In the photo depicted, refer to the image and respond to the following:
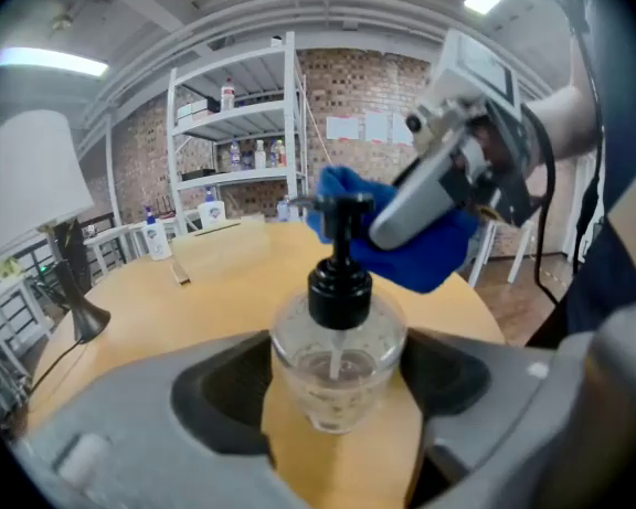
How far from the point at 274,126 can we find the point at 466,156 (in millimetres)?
1551

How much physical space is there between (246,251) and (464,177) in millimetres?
432

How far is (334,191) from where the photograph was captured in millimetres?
103

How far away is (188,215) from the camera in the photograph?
1.30m

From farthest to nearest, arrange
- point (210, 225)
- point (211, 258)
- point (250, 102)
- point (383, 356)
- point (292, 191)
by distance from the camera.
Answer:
point (250, 102)
point (292, 191)
point (210, 225)
point (211, 258)
point (383, 356)

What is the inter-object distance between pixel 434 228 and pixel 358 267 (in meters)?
0.06

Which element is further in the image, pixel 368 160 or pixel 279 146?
pixel 368 160

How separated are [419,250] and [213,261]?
1.290 ft

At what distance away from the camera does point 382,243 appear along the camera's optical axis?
0.339 ft

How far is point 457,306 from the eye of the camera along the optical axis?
21.9 centimetres

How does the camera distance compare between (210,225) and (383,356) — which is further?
(210,225)

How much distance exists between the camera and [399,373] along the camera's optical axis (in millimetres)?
145

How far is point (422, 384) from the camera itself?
73 mm

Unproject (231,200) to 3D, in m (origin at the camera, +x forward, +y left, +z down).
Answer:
(1.624, 0.928, -0.568)

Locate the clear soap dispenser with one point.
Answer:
(337, 349)

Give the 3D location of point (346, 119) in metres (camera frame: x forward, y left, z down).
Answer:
(1.238, -0.239, -1.227)

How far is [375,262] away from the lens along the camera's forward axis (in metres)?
0.11

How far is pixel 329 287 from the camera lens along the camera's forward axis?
0.08 m
